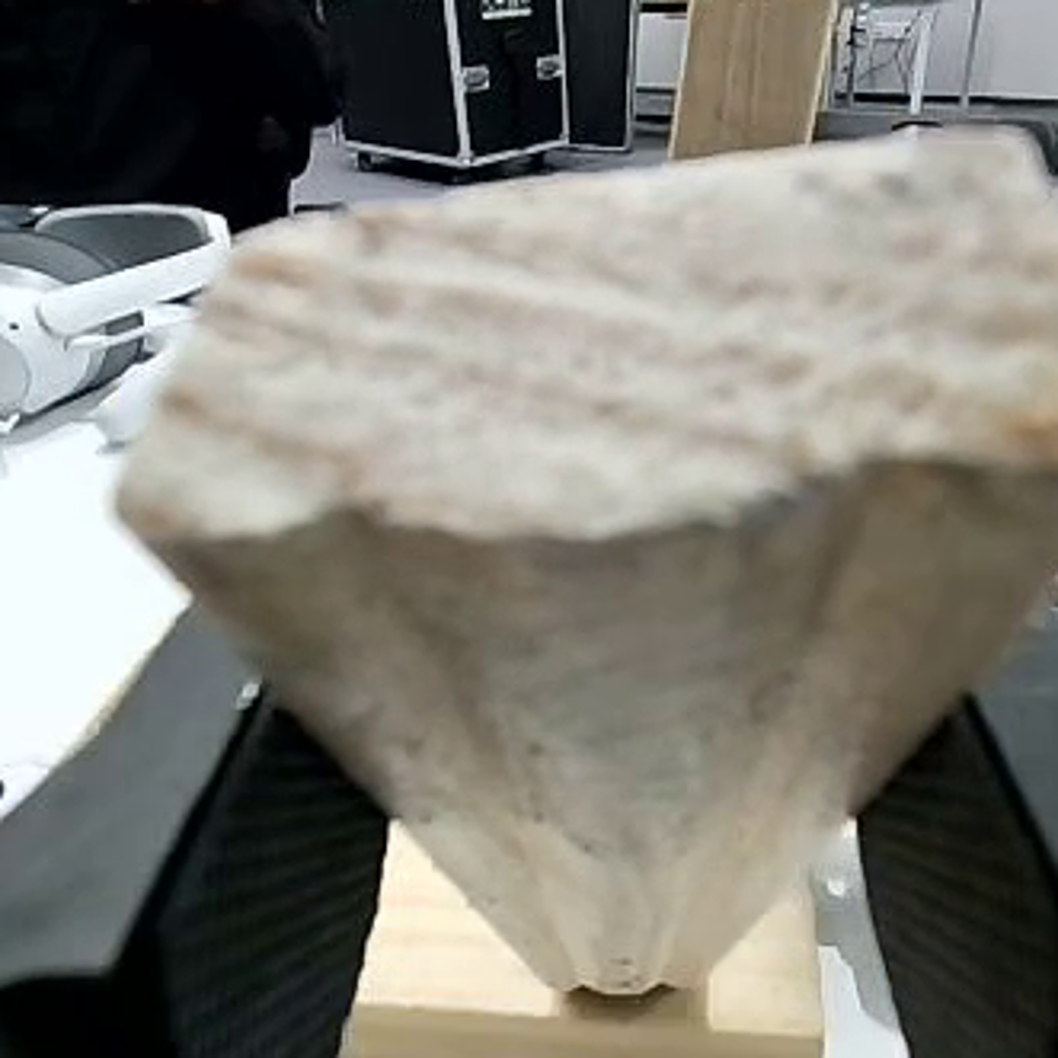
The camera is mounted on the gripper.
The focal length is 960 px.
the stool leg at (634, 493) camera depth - 4.5 centimetres
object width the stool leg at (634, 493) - 5.6 centimetres
